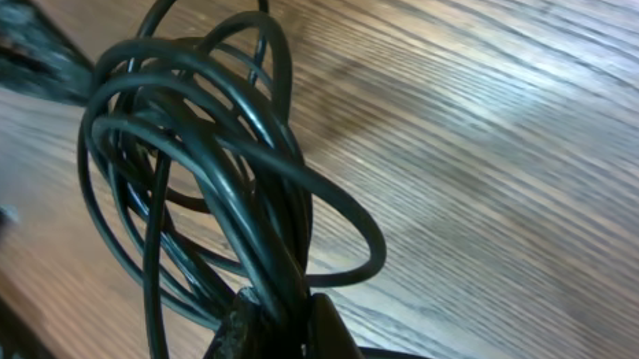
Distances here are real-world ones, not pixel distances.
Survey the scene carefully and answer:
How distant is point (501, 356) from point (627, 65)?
134 mm

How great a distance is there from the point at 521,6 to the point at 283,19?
0.383ft

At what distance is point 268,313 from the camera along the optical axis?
82mm

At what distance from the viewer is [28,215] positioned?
346mm

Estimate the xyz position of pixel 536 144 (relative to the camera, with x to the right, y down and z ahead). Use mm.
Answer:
(92, -15, 192)

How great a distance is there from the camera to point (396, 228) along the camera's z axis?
8.73 inches

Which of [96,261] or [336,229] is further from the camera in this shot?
[96,261]

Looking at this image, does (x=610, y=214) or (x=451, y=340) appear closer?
(x=610, y=214)

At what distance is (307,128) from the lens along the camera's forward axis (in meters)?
0.24

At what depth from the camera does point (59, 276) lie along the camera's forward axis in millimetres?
336

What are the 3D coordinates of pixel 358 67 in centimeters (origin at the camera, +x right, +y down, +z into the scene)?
(1.9, -5.6, 22.1)

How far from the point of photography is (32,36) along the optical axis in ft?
0.39

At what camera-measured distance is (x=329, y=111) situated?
0.23 metres

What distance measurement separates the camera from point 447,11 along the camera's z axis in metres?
0.20

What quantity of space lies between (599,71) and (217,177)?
0.17 m

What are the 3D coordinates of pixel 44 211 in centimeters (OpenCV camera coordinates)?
(-21.4, 2.5, 33.6)

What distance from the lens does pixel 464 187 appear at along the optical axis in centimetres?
20.6

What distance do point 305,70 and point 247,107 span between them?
0.14 meters

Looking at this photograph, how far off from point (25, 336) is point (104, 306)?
0.10 m

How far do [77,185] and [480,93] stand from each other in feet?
0.92

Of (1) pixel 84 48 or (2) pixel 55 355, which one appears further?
(2) pixel 55 355

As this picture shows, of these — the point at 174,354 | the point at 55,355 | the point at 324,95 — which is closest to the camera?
the point at 324,95

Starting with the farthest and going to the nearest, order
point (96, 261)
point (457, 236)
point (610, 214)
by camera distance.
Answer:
1. point (96, 261)
2. point (457, 236)
3. point (610, 214)
